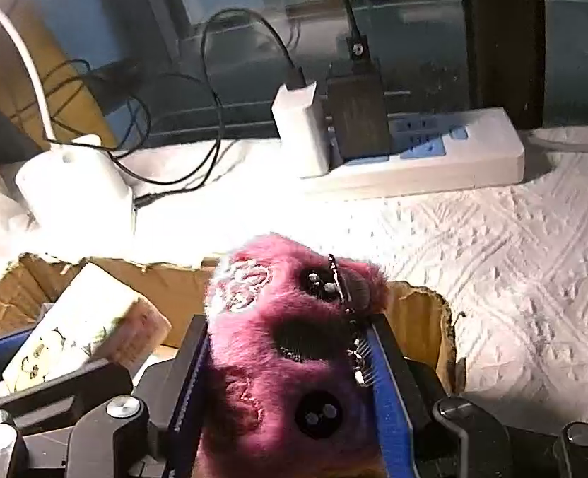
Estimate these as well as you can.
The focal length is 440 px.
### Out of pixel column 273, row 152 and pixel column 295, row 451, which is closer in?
Pixel column 295, row 451

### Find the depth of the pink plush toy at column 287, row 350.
4.1 inches

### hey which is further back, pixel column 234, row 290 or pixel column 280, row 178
Pixel column 280, row 178

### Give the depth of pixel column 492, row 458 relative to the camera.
2.6 inches

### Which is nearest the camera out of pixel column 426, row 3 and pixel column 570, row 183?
Pixel column 570, row 183

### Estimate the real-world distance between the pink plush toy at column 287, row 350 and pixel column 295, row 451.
1.0 inches

